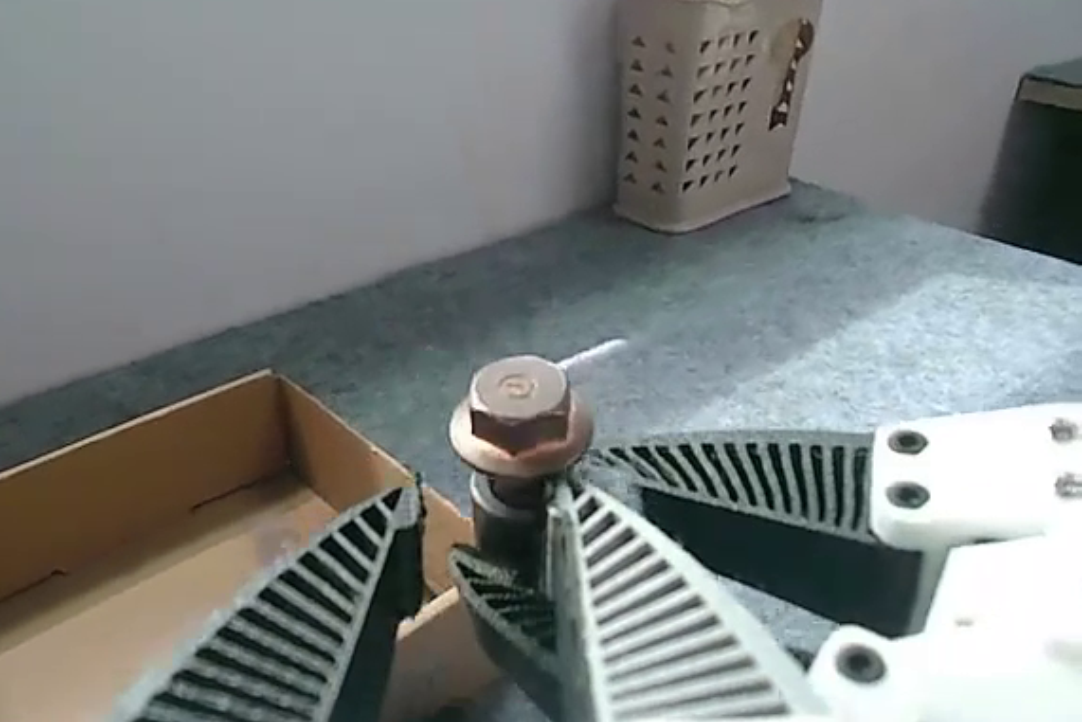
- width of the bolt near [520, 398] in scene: 1.5 cm
